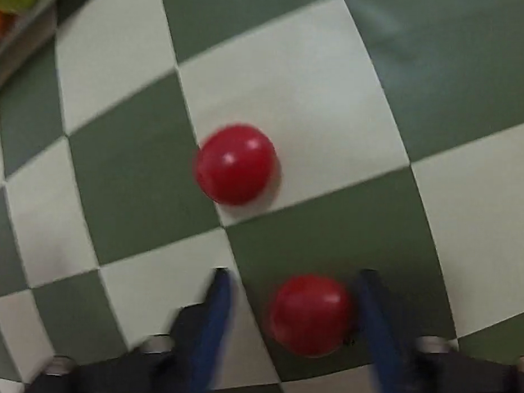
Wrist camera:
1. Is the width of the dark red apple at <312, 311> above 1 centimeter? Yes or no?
yes
